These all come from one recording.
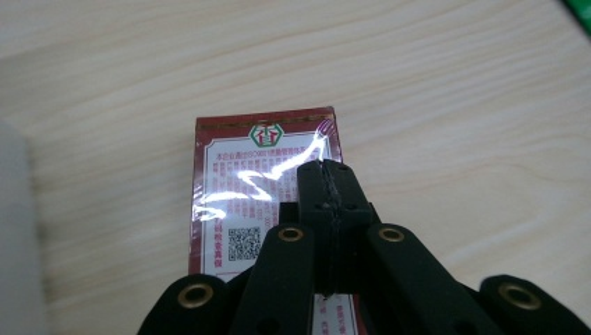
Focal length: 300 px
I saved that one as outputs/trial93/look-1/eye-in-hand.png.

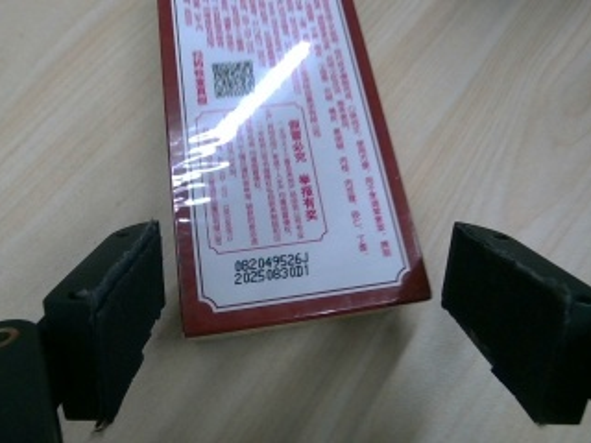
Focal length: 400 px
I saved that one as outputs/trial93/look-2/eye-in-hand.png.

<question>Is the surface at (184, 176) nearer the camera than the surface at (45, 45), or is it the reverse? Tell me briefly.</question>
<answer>The surface at (184, 176) is nearer.</answer>
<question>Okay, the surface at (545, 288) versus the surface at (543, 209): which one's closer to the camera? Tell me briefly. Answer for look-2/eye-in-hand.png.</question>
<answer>Closer: the surface at (545, 288)</answer>
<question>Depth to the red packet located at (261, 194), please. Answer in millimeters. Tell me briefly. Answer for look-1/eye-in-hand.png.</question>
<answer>Close to 103 mm.</answer>
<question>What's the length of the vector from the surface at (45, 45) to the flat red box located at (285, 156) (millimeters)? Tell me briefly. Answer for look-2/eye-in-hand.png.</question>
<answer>Just about 100 mm.</answer>
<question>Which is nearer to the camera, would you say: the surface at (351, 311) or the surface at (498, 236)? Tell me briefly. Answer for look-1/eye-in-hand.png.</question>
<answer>The surface at (351, 311) sits closer.</answer>
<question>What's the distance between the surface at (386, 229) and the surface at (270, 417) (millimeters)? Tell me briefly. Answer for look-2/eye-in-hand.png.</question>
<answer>approx 59 mm</answer>
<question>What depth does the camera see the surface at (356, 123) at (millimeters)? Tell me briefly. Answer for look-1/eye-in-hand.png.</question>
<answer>Estimated at 154 mm.</answer>
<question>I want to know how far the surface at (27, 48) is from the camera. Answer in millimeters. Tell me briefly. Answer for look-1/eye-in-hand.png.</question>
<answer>182 mm or so.</answer>
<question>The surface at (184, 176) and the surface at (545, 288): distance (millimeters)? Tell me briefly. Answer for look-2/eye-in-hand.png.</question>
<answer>Around 80 mm.</answer>
